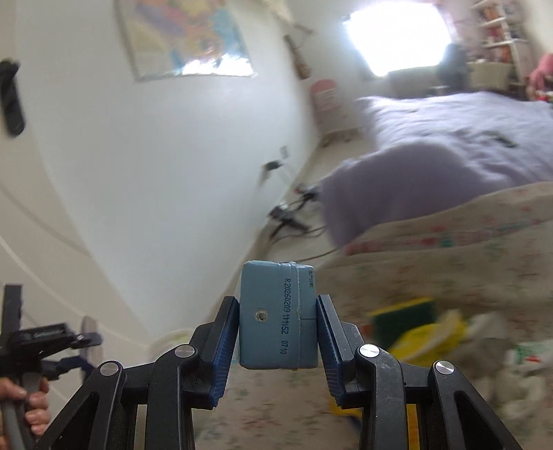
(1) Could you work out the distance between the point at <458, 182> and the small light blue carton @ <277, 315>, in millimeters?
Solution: 306 mm
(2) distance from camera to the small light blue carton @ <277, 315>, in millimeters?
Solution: 101 mm
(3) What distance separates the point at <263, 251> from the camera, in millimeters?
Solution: 1238 mm
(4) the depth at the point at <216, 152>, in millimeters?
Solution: 1005 mm
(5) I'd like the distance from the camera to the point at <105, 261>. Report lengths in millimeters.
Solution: 501 mm
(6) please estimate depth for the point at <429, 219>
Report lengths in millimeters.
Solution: 272 mm
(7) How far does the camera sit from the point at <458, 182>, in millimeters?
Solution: 247 mm
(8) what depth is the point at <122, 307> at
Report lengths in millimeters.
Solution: 442 mm
